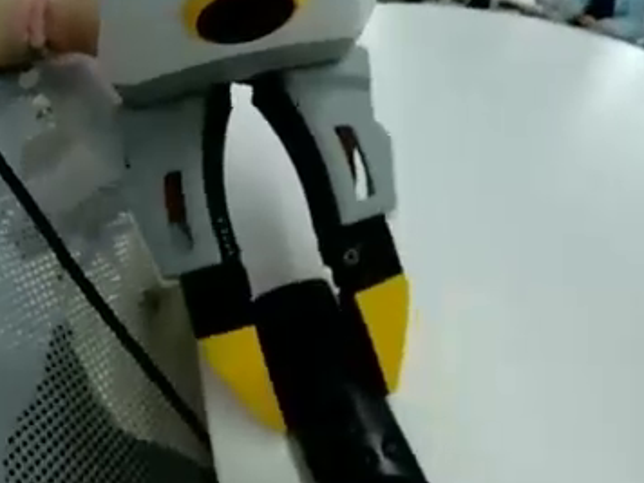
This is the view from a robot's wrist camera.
So how far away from us is the remote at [330, 398] in this picture (cm)?
13.4
Judging from the image, how far is the remote at [330, 398] from point [357, 389] (cm)?
1.1
90 cm — is point [474, 67] closer than that to the camera?
yes
Work out how far point [436, 369] is from the camera's viewpoint. Answer in cm.
15.7
Which is further into the scene, point [605, 328] or point [453, 125]?
point [453, 125]
